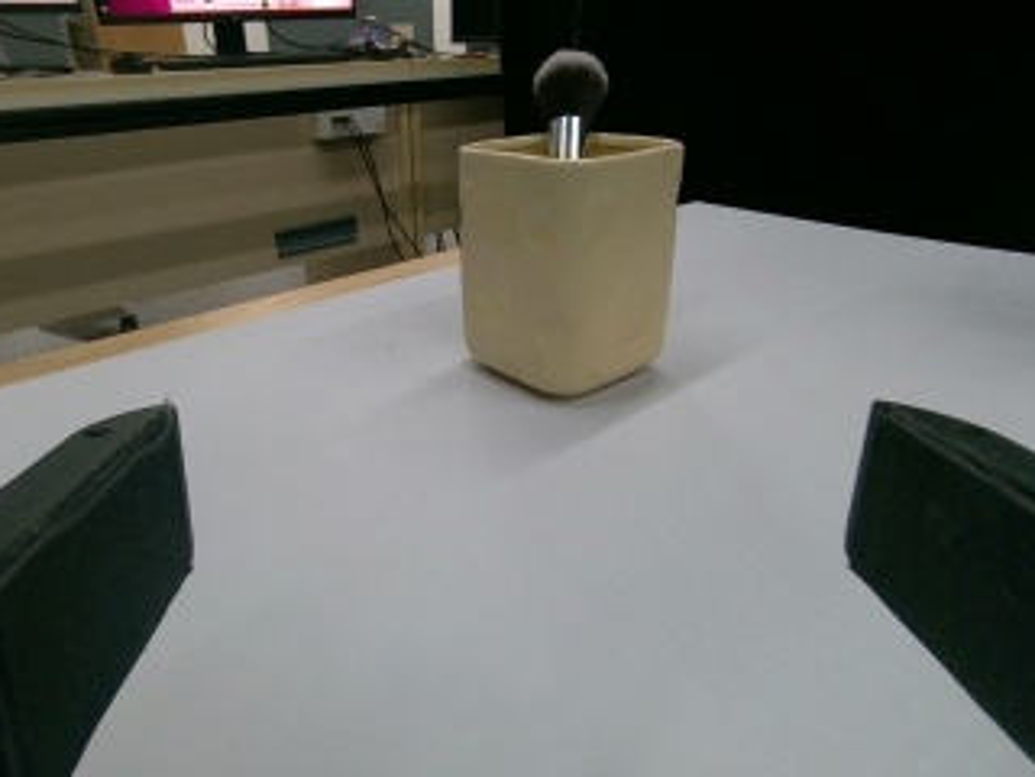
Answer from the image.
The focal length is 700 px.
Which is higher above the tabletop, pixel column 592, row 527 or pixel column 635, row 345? pixel column 635, row 345
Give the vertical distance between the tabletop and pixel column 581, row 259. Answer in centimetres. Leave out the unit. 7.0
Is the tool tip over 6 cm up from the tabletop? yes
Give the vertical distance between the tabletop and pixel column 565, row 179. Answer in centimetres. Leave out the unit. 10.2
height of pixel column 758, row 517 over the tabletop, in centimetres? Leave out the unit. 0.0
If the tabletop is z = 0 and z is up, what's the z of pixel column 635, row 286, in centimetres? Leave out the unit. 5.1
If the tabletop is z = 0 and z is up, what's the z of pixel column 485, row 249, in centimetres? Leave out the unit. 6.7
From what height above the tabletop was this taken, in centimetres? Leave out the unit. 15.3
